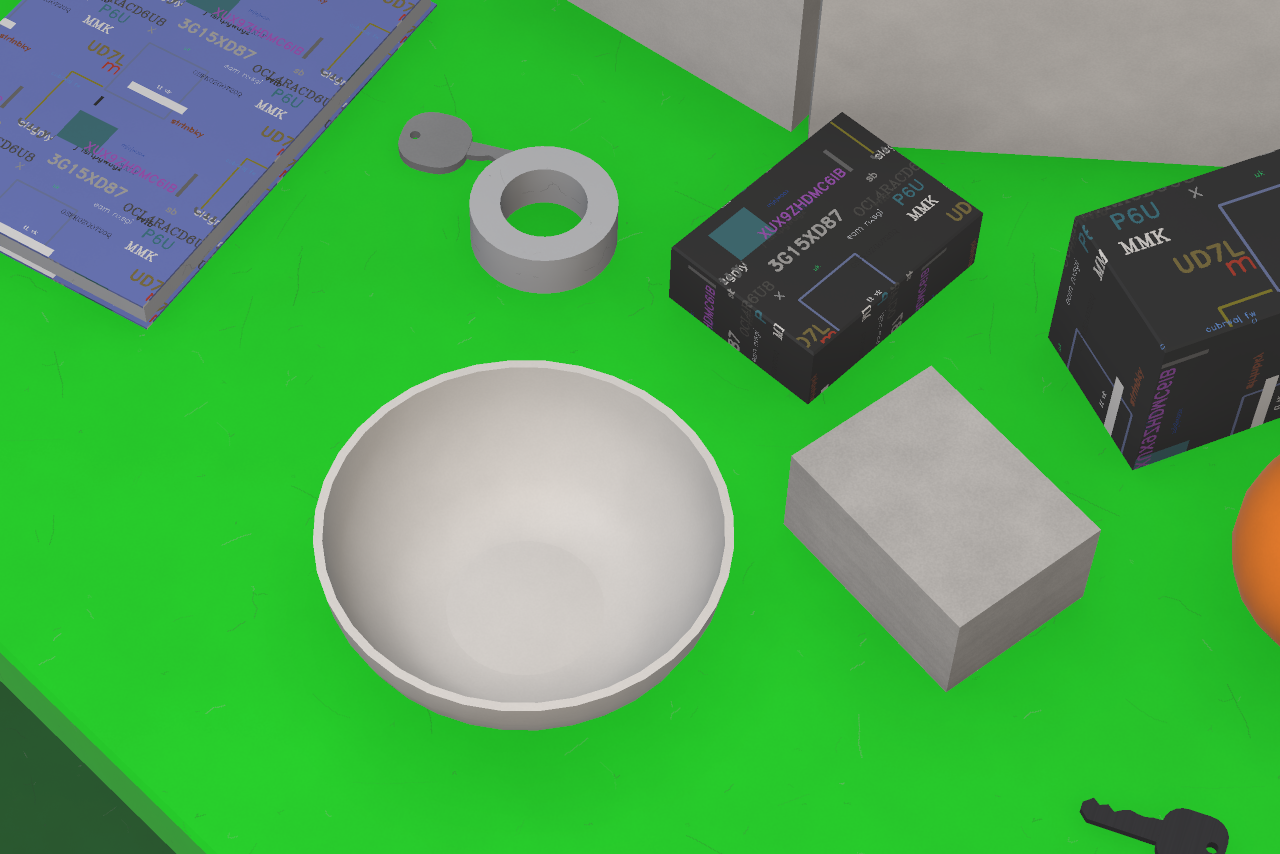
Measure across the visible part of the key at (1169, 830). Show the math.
Physical span ≈ 4.6 cm
Edge pixels: (1085, 821), (1228, 837)
Span in the image = √((1228 − 1085)² + (837 − 821)²) = 144 px
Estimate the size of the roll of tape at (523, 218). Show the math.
Physical span ≈ 5.4 cm
Edge pixels: (470, 217), (617, 222)
Span in the image = √((617 − 470)² + (222 − 217)²) = 147 px
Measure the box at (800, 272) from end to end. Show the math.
Physical span ≈ 9.6 cm
Edge pixels: (724, 338), (922, 170)
Span in the image = √((922 − 724)² + (338 − 170)²) = 260 px
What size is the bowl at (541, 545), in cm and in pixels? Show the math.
Physical span ≈ 13.5 cm
Edge pixels: (313, 545), (733, 545)
Span in the image = 733 − 313 = 420 px
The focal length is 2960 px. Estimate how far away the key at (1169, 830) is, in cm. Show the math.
Distance = focal length × physical span / span in the image = 2960 × 4.6 / 144 = 94.6 cm
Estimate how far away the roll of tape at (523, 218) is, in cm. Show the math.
Distance = focal length × physical span / span in the image = 2960 × 5.4 / 147 = 108.7 cm
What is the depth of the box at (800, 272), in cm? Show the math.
Distance = focal length × physical span / span in the image = 2960 × 9.6 / 260 = 109.3 cm
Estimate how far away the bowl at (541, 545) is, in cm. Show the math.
Distance = focal length × physical span / span in the image = 2960 × 13.5 / 420 = 95.1 cm
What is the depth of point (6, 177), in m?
1.089
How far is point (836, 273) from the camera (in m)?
1.050
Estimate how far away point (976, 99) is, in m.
1.097
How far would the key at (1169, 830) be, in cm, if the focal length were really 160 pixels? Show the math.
Distance = focal length × physical span / span in the image = 160 × 4.6 / 144 = 5.1 cm
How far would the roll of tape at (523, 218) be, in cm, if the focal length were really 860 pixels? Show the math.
Distance = focal length × physical span / span in the image = 860 × 5.4 / 147 = 31.6 cm
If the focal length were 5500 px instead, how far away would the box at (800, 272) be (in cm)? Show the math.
Distance = focal length × physical span / span in the image = 5500 × 9.6 / 260 = 203.1 cm
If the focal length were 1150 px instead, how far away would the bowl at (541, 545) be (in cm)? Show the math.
Distance = focal length × physical span / span in the image = 1150 × 13.5 / 420 = 37.0 cm
